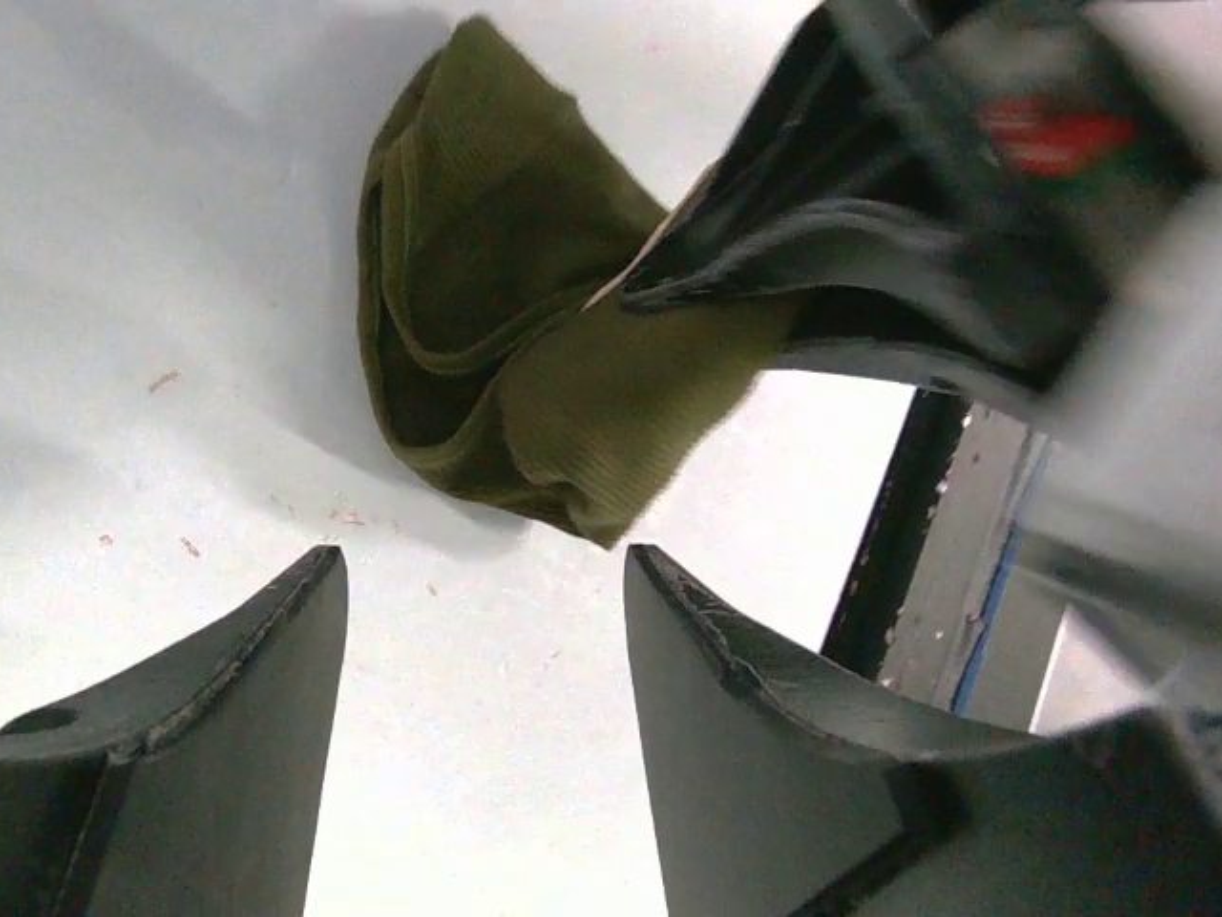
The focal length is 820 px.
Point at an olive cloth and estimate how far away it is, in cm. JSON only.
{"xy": [550, 400], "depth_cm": 18.7}
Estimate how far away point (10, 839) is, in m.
0.051
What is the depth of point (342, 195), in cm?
20.0
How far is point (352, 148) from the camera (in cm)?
20.1
